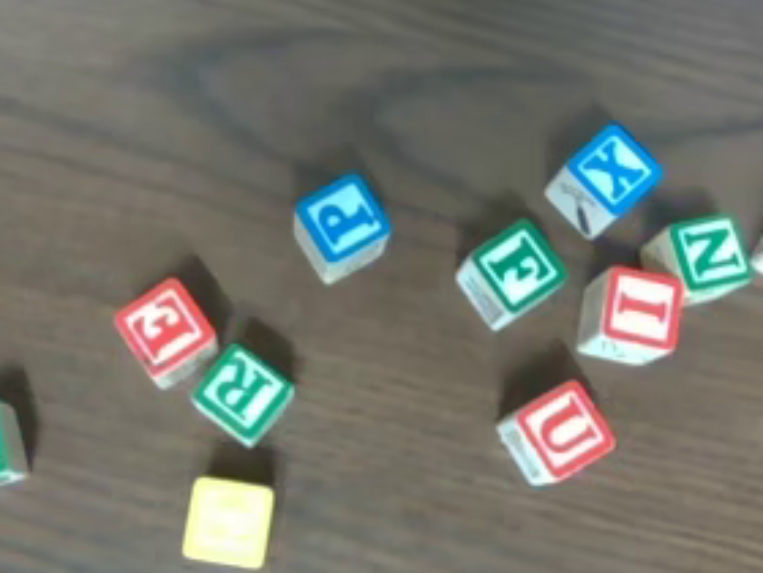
**Question:** Checking: how far is the green-edged block near (241,397) from my camera right now?
**Answer:** 0.340 m.

**Question:** Checking: how far is the yellow block near (227,525) from my camera right now?
**Answer:** 0.332 m.

**Question:** What's the minimum gripper opening that fits around the green-edged block near (241,397)?
**Answer:** 0.030 m.

